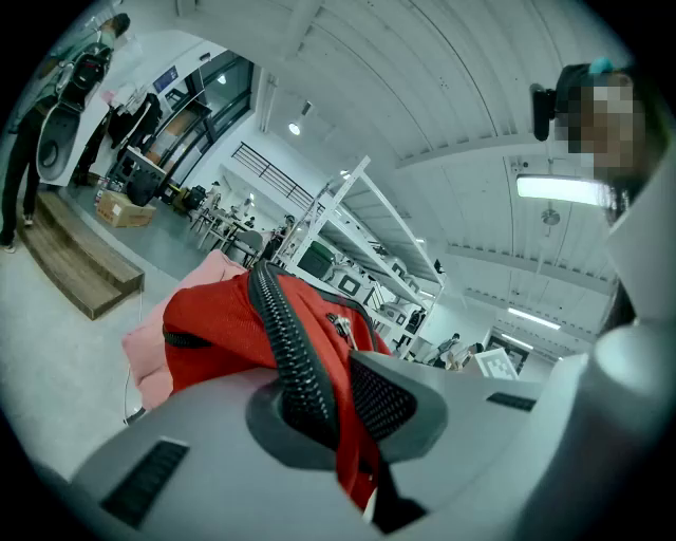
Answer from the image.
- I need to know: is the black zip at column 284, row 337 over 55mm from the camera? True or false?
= True
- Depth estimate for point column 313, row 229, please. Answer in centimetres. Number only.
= 97.9
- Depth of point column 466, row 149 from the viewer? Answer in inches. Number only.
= 40.4
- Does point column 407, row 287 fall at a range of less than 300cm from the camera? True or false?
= True
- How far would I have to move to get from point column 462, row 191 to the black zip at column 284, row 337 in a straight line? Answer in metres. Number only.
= 2.446
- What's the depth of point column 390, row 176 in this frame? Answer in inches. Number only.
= 83.6
